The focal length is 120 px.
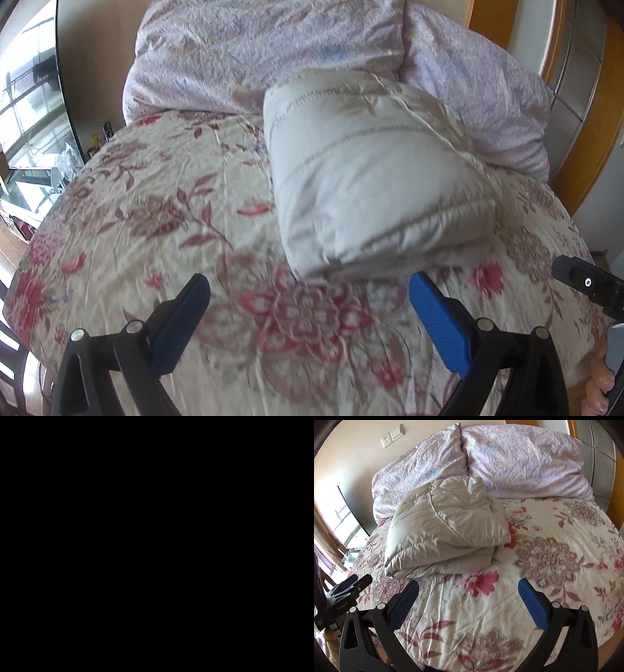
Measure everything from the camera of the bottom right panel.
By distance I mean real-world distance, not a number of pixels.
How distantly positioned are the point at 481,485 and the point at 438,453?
29.0cm

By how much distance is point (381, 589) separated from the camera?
0.844 ft

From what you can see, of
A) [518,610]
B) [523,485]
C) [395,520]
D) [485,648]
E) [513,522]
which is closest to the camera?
[485,648]

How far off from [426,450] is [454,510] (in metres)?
0.41

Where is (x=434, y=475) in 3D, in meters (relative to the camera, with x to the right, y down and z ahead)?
(-0.144, -0.292, 0.417)

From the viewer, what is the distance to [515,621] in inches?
6.07

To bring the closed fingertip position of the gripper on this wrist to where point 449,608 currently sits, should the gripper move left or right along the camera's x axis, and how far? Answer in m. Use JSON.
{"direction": "left", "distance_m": 0.037}

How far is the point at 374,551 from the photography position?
395 mm

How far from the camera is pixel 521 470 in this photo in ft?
1.09

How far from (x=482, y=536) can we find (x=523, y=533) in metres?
0.14

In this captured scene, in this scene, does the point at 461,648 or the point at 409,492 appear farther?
the point at 409,492

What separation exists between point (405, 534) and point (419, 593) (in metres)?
0.13

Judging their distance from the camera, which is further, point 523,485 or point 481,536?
point 523,485

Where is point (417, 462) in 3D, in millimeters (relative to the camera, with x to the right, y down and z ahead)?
(-226, -368, 398)

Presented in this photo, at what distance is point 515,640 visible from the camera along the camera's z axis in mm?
133

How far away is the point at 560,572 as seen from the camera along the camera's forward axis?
183mm

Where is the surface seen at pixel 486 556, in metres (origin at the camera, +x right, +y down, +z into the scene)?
(0.034, 0.020, 0.232)

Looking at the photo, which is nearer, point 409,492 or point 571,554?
point 571,554

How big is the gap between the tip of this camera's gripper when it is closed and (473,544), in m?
0.08

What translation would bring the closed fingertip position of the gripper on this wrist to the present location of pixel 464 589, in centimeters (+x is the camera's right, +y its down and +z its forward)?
(-0.9, 4.4, 8.6)

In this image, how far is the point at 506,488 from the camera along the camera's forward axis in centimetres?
38.9

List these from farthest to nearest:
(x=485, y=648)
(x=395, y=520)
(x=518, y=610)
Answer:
(x=395, y=520)
(x=518, y=610)
(x=485, y=648)

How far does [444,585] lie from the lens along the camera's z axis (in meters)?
0.23

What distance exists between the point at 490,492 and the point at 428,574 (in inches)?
14.32

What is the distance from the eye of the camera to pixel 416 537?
18.3 cm

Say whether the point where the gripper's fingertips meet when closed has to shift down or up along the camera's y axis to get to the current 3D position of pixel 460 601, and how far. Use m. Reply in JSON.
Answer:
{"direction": "down", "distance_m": 0.063}

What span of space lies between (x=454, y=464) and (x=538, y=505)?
1.134 feet
